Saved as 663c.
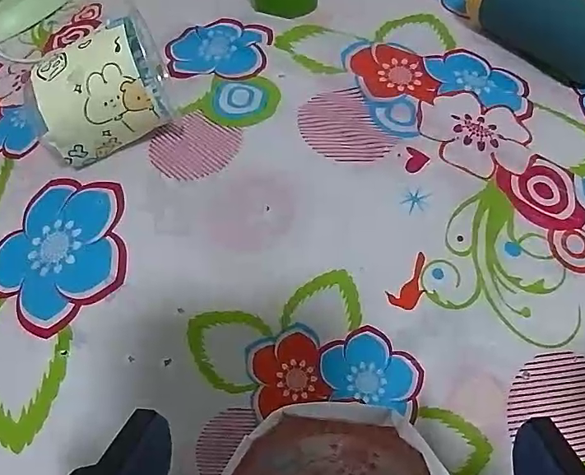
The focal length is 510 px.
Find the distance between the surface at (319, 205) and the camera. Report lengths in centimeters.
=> 25.0cm
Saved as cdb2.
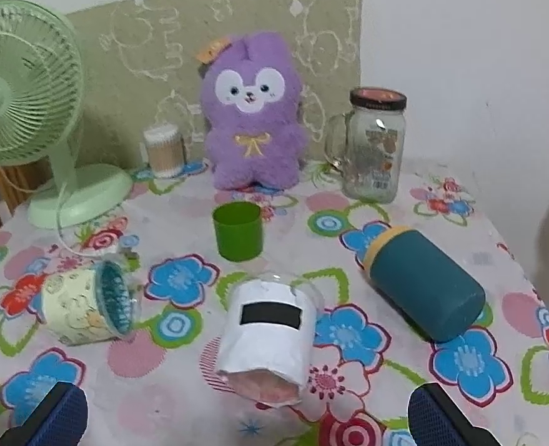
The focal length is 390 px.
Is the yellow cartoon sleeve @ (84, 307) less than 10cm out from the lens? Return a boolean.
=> false
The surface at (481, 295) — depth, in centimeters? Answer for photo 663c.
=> 21.7cm
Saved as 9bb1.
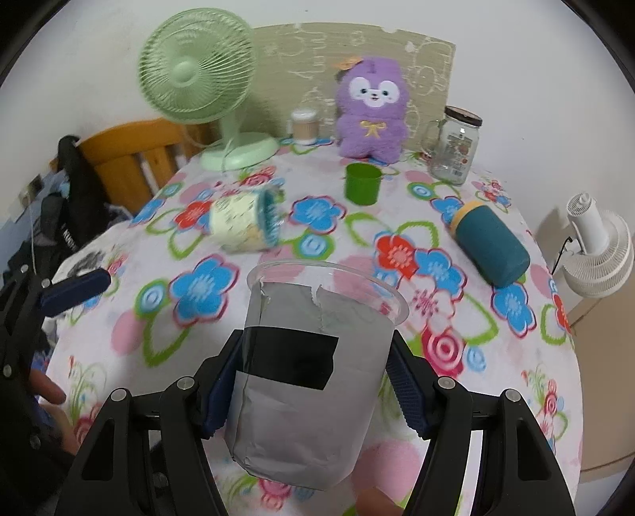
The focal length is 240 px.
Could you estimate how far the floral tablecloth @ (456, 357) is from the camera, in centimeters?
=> 19.6cm
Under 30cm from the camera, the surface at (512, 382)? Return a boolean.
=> true
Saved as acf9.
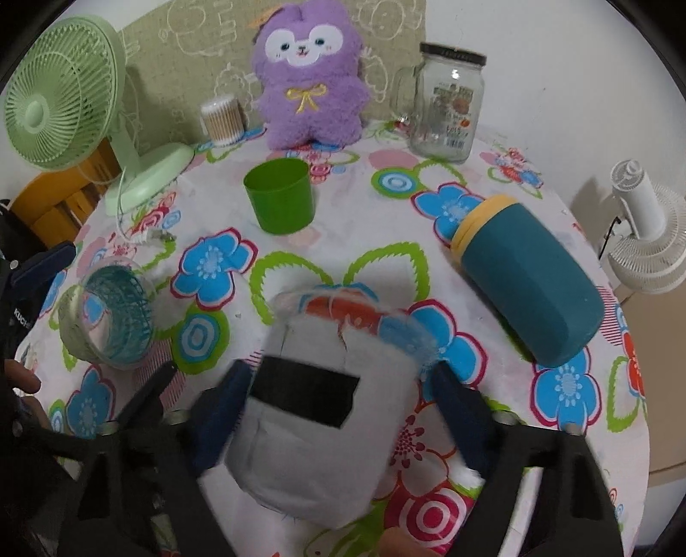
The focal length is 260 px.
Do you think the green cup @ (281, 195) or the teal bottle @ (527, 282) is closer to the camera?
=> the teal bottle
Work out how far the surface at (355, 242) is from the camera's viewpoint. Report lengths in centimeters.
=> 20.0cm
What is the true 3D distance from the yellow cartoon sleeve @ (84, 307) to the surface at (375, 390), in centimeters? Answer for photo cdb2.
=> 24.1cm
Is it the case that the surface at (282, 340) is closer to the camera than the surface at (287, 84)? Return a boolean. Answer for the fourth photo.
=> true
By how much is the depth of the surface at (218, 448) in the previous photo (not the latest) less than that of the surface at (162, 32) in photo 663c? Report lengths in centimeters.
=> 21.0cm
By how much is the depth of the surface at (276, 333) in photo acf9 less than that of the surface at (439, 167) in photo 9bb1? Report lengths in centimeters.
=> 28.8cm
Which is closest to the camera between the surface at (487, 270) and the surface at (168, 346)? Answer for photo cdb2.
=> the surface at (168, 346)
